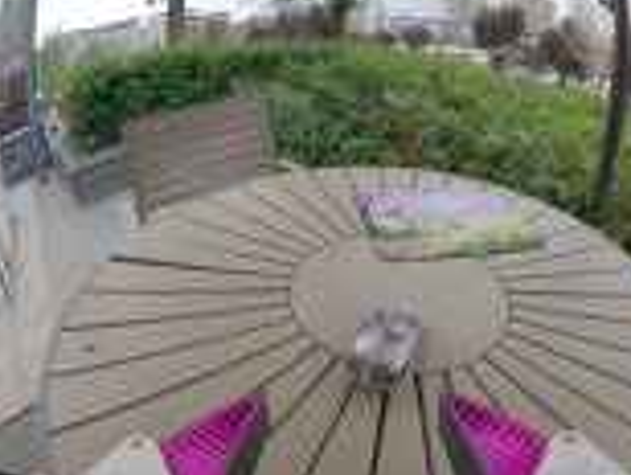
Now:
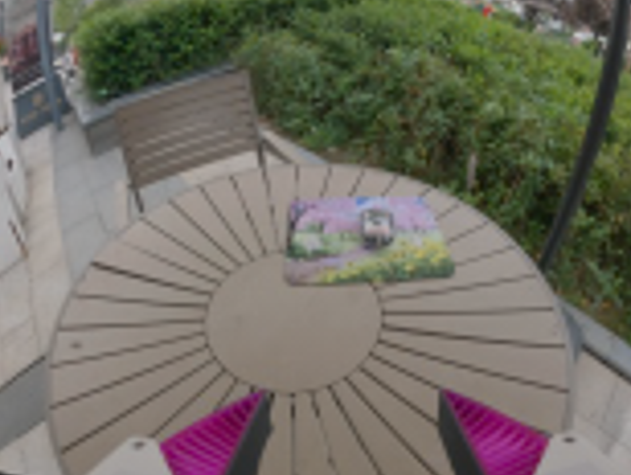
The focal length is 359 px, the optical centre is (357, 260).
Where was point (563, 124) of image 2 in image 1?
[562, 146]
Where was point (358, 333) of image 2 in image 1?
[486, 300]
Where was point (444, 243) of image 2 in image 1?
[524, 222]
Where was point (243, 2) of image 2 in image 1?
[229, 55]
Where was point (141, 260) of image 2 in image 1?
[181, 249]
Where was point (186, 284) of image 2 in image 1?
[251, 269]
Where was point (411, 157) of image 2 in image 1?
hidden
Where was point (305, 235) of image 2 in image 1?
[383, 219]
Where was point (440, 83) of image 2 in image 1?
[437, 122]
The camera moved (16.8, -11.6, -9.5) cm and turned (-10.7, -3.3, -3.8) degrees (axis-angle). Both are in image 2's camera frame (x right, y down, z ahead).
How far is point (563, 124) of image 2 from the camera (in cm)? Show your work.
Same point in image 1: (562, 146)
Lens distortion: too large to triangulate
Depth ~ 141.6 cm
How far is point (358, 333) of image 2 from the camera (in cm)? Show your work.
Same point in image 1: (486, 300)
Lens distortion: too large to triangulate
Depth ~ 48.1 cm
